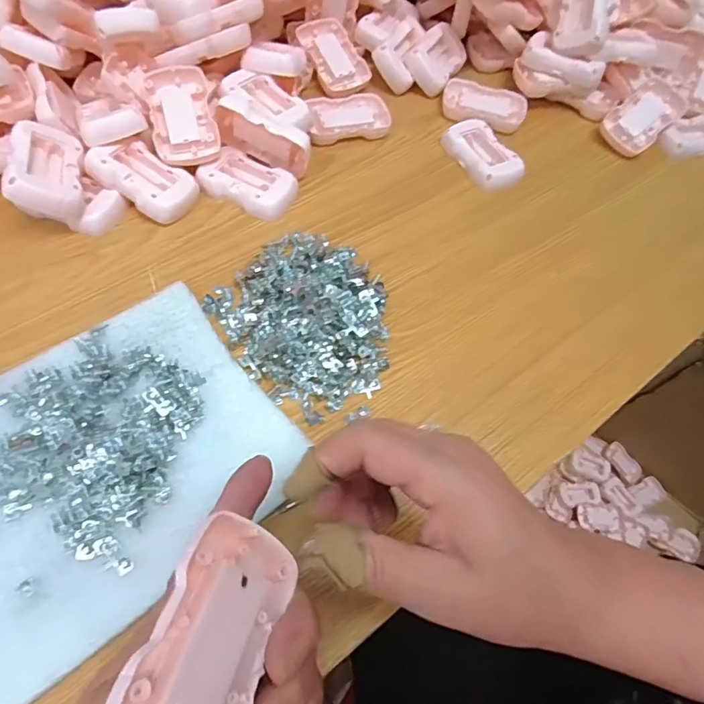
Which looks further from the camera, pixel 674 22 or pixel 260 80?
pixel 674 22

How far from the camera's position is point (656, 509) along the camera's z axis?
1.11 meters

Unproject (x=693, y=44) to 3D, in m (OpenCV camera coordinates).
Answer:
(0.396, -0.357, 0.576)

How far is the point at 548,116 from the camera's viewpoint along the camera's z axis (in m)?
0.56

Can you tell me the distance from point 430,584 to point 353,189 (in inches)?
14.98

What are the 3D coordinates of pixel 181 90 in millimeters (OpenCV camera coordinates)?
(-155, -237, 450)

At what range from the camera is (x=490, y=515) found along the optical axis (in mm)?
199

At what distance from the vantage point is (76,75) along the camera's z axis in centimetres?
49.7

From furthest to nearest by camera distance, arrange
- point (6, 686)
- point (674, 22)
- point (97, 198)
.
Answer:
point (674, 22)
point (97, 198)
point (6, 686)

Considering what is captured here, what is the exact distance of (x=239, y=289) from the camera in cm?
39.8

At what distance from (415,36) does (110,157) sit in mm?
367

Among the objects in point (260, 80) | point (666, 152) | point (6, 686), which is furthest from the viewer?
point (666, 152)

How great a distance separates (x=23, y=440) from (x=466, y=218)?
1.292ft

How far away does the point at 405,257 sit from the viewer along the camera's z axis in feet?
1.43

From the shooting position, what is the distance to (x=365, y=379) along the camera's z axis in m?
0.37

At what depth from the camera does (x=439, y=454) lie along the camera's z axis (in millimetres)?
208

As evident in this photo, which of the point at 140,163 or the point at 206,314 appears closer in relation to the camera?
the point at 206,314

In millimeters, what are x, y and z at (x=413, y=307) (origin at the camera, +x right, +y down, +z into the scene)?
(51, -37, 413)

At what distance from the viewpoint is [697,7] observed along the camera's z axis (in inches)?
23.53

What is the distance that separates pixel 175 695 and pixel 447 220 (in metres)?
0.41

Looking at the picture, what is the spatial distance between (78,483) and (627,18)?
0.70 meters

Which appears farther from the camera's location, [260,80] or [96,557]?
[260,80]

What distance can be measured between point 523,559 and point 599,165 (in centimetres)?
47.6
